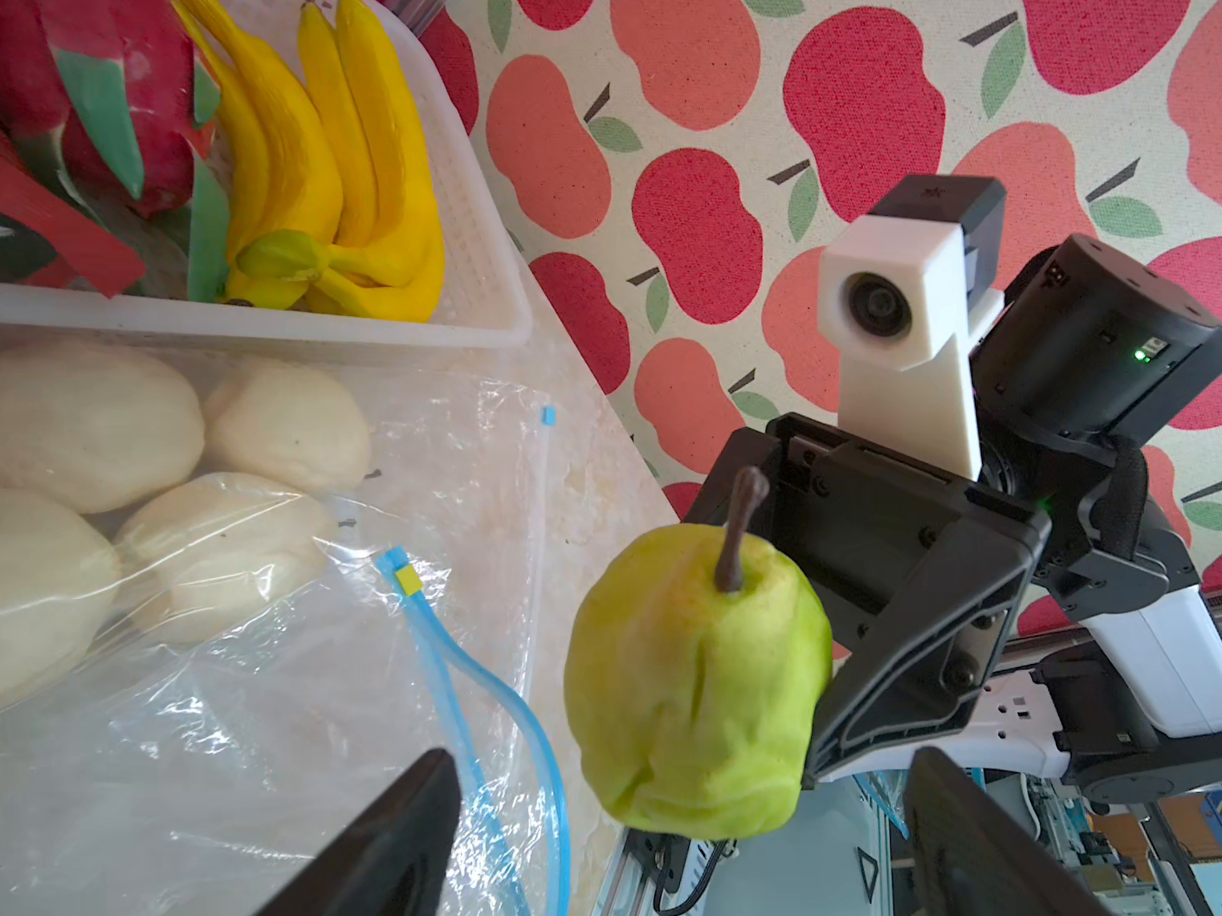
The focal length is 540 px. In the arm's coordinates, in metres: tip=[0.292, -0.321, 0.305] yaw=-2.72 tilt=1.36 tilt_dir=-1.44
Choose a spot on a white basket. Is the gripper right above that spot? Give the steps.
White basket: at (159, 318)
Where the gripper would land: (120, 900)
Offset right in the picture ~ -0.112 m (measured parallel to the ground, though from here the point appears right of the landing spot)
Offset up in the picture ~ 0.162 m
Picture right, in the arm's axes = (cos(yaw), sin(yaw)) = (cos(-2.72), sin(-2.72)) = (-0.912, -0.409)
Picture up, in the arm's axes = (-sin(yaw), cos(yaw)) = (0.409, -0.912)
Move = offset right * picture right + offset up * picture up = -0.112 * (-0.912, -0.409) + 0.162 * (0.409, -0.912) = (0.168, -0.102) m
New position = tip + move = (0.292, -0.321) + (0.168, -0.102) = (0.460, -0.423) m
Distance to move = sqrt(0.168**2 + (-0.102)**2) = 0.197 m
Lined up (within 0.02 m)? 0.197 >= 0.02, so no
